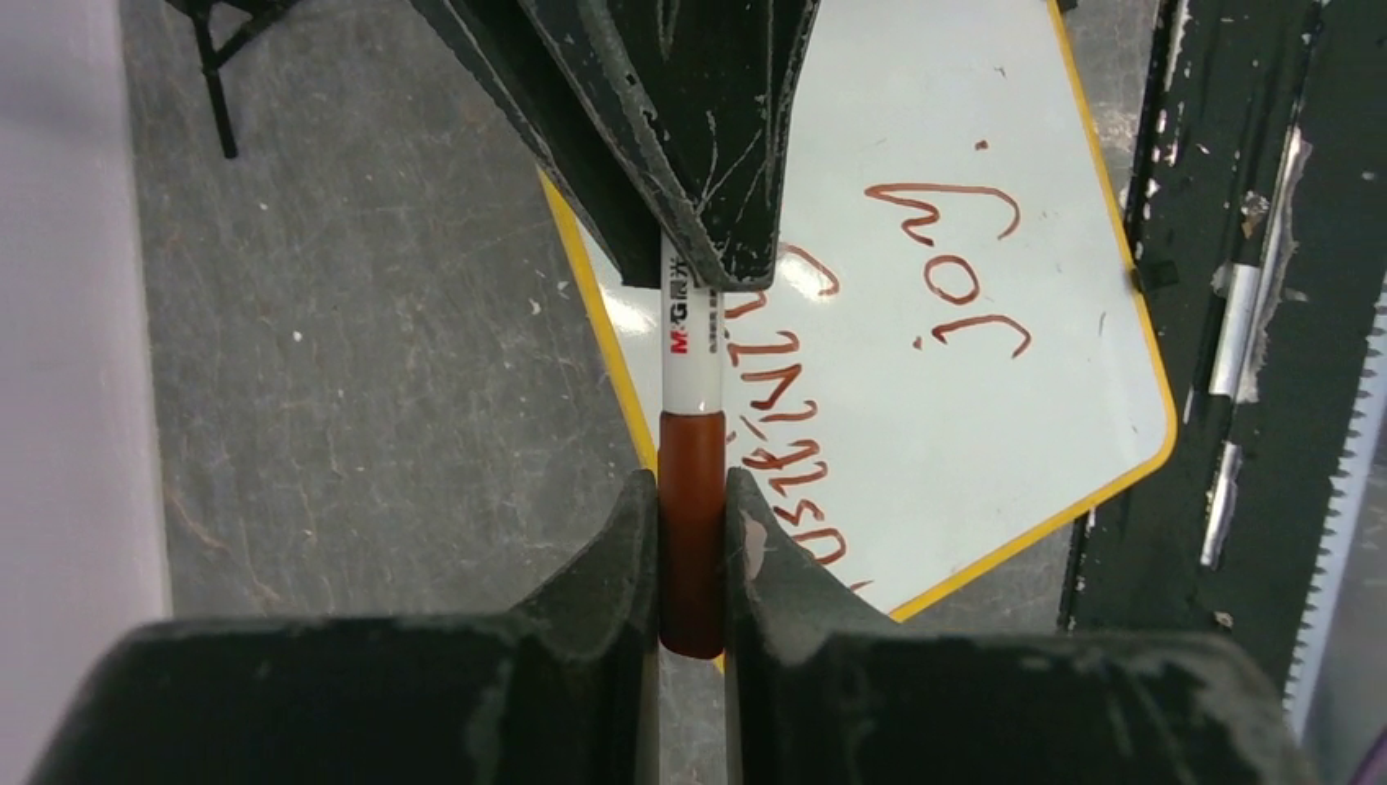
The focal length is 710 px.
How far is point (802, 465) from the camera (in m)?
0.280
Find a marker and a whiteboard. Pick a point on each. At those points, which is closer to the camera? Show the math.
Marker: pixel (691, 458), depth ~ 11.4 cm
Whiteboard: pixel (951, 409), depth ~ 31.0 cm
Compare the depths: 11.4 < 31.0
Closer: marker
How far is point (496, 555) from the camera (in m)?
0.519
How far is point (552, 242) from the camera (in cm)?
46.7
